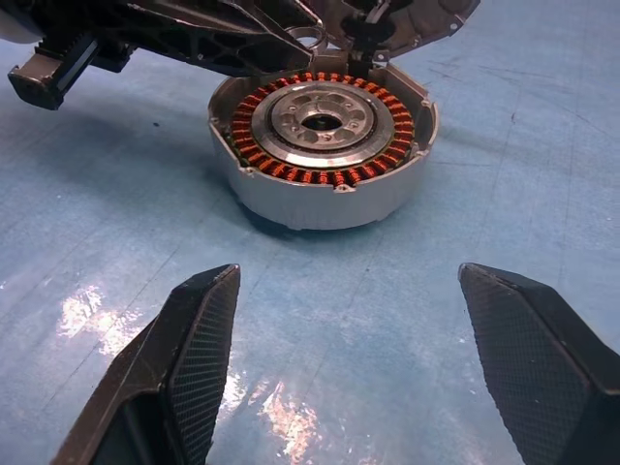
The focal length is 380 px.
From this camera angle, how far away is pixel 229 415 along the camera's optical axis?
0.385 feet

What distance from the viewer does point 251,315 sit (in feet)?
0.451

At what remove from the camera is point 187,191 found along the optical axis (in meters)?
0.172

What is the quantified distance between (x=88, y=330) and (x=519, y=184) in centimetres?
19.2

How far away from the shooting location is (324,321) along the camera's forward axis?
0.448 ft

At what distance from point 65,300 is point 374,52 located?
16.7cm

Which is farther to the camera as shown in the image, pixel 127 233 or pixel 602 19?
pixel 602 19

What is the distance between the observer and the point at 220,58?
5.56 inches

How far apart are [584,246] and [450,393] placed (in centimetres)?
9.2

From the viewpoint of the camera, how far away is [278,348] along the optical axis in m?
0.130

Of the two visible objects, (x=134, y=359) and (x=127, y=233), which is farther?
(x=127, y=233)

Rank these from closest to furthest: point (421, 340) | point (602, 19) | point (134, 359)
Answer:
point (134, 359), point (421, 340), point (602, 19)

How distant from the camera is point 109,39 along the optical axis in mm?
148

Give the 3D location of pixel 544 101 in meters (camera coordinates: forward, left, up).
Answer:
(0.221, -0.138, 0.078)

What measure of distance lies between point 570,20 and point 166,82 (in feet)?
0.948

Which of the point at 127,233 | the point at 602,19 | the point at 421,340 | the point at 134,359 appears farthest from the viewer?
the point at 602,19

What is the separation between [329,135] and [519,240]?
0.299ft

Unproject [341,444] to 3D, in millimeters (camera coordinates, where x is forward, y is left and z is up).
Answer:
(113, -10, -62)

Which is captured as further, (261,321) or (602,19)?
(602,19)

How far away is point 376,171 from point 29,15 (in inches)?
5.56

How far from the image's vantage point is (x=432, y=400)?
0.121m

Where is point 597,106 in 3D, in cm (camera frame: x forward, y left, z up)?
(21.9, -16.7, 7.5)

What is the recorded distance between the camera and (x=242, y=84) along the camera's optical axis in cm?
17.6
